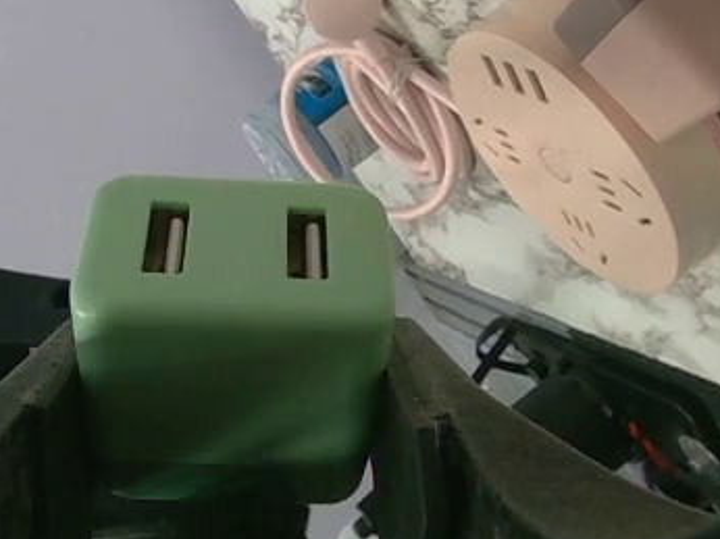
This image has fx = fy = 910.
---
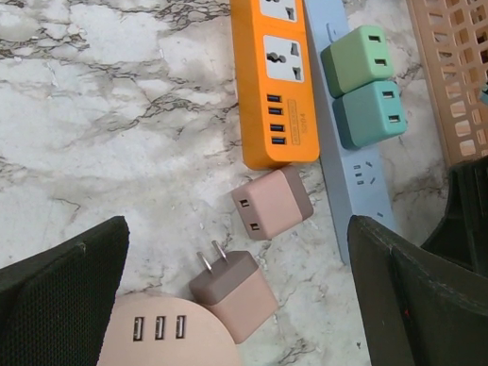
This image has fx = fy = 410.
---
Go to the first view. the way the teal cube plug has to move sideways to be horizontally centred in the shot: right.
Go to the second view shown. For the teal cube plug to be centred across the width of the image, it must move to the left.
